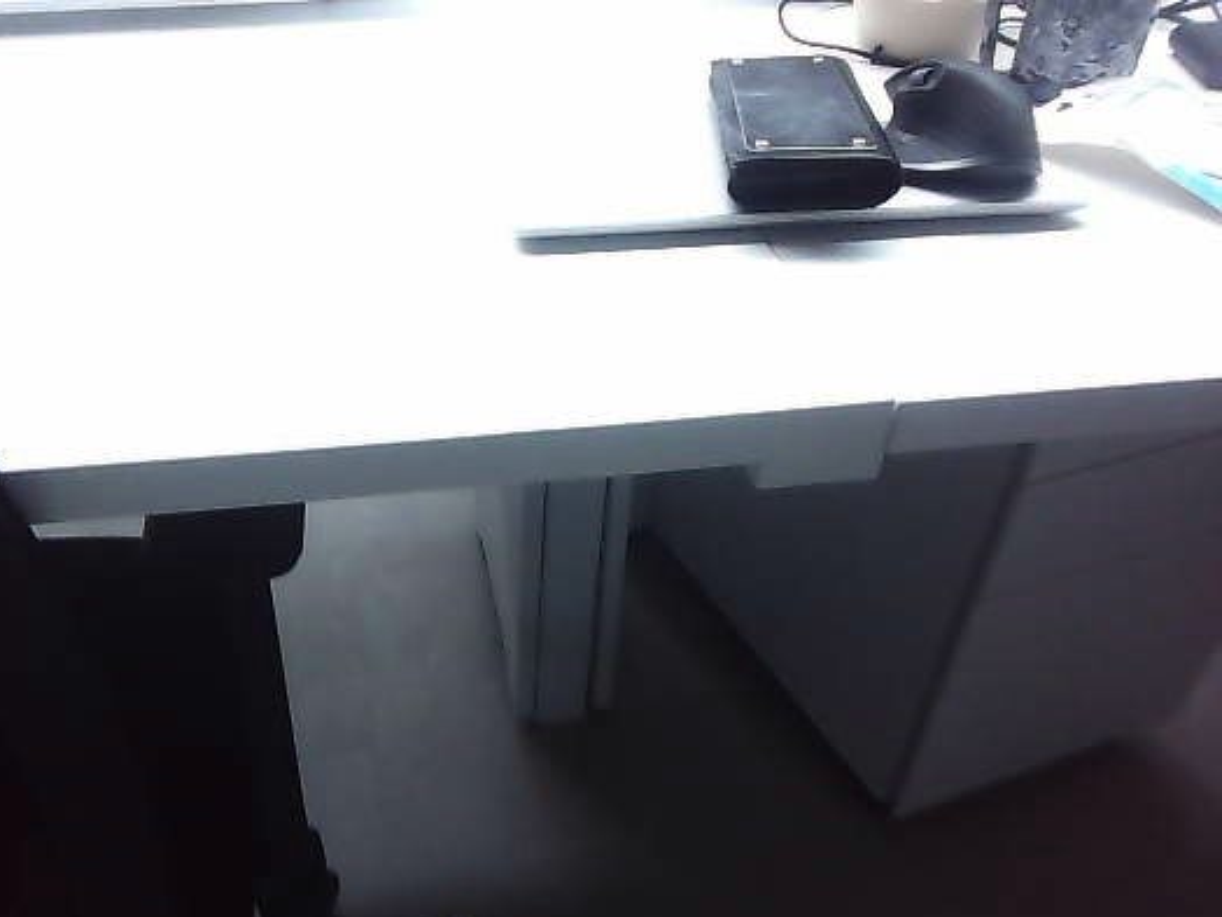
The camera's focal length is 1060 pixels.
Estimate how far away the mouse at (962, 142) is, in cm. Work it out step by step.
Physical size ≈ 7.0 cm
Endpoints: (961, 190), (966, 62)
Size in pixels = sqrt((966 - 961)^2 + (190 - 62)^2) = 128 px
Depth = focal length * physical size / size in pixels = 1060 * 7.0 / 128 = 58.0 cm
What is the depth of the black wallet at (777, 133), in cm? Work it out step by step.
Physical size ≈ 8.1 cm
Endpoints: (721, 136), (879, 130)
Size in pixels = sqrt((879 - 721)^2 + (136 - 130)^2) = 158 px
Depth = focal length * physical size / size in pixels = 1060 * 8.1 / 158 = 54.3 cm
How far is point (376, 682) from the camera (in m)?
1.507
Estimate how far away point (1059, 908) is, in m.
1.201
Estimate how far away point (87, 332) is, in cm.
47.6
